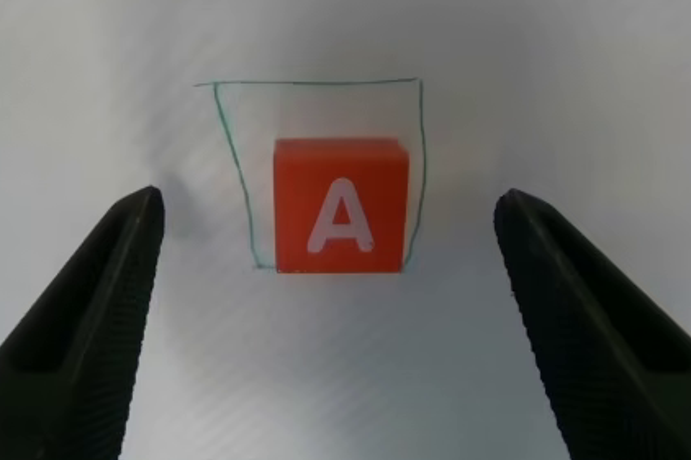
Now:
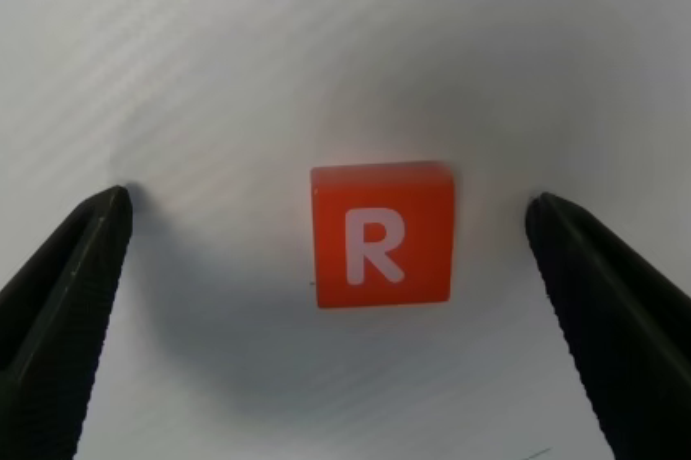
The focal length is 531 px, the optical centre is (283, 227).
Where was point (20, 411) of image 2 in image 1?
on the gripper
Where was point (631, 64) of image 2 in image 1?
out of view
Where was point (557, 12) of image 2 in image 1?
out of view
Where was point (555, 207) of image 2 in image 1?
on the gripper
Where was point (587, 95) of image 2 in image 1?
out of view
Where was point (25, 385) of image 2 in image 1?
on the gripper
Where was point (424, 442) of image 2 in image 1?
out of view
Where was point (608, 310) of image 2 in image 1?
on the gripper
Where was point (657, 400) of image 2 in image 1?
on the gripper
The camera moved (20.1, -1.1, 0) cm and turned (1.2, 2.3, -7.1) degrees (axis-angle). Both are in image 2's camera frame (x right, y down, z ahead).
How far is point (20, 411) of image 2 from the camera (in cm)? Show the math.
Match in image 1: it moves with the camera, so can't triangulate
Depth ≈ 7.2 cm
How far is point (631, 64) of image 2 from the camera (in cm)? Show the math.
Match in image 1: out of view, so can't triangulate
Depth ≈ 11.0 cm
